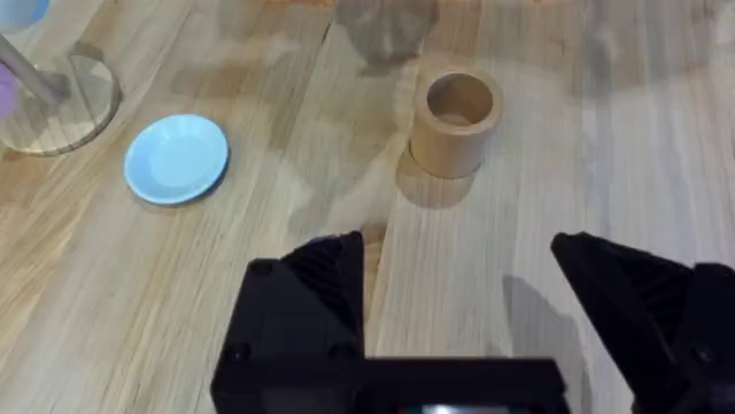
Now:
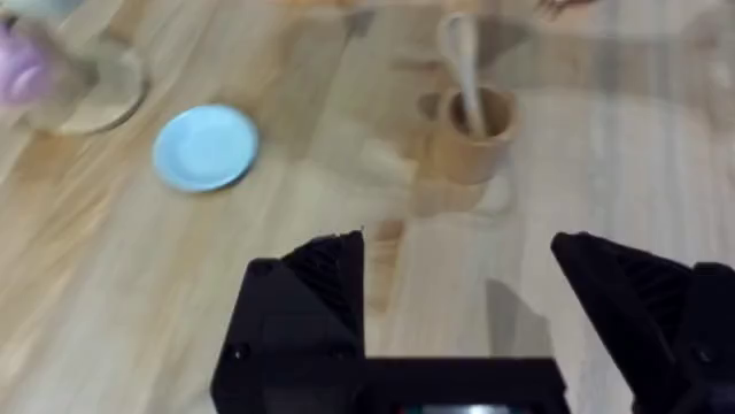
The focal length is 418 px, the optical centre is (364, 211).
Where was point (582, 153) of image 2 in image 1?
[574, 137]
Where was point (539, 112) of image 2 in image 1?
[525, 97]
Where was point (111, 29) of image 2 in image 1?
[81, 44]
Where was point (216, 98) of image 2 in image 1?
[188, 107]
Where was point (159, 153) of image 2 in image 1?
[128, 167]
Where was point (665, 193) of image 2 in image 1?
[666, 174]
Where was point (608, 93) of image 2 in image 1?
[598, 73]
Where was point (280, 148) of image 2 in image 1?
[255, 154]
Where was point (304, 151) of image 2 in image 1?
[280, 155]
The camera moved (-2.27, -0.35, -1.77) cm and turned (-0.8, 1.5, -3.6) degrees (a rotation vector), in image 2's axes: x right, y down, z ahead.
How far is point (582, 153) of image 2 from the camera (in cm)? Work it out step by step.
Same point in image 1: (574, 137)
Lens distortion: small
Without the rotation = (574, 137) rotated by (0.8, -1.5, 3.6) degrees = (565, 145)
Shift in x = 565 − 582 = -17 px
Pixels from centre = 565 − 364 = 201 px
Depth = (focal length × move right − pixels from centre × move ahead) / shift = (418 × (-2.27) − 201 × (-1.77)) / (-17) = (-948.86 − (-355.77)) / (-17) = -593.09 / (-17) = 34.9 cm
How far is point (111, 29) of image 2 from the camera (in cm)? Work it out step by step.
Same point in image 1: (81, 44)
Lens distortion: small
Without the rotation = (81, 44) rotated by (0.8, -1.5, 3.6) degrees = (75, 16)
Shift in x = 75 − 111 = -36 px
Pixels from centre = 75 − 364 = -289 px
Depth = (focal length × move right − pixels from centre × move ahead) / shift = (418 × (-2.27) − (-289) × (-1.77)) / (-36) = (-948.86 − 511.53) / (-36) = -1460.39 / (-36) = 40.6 cm
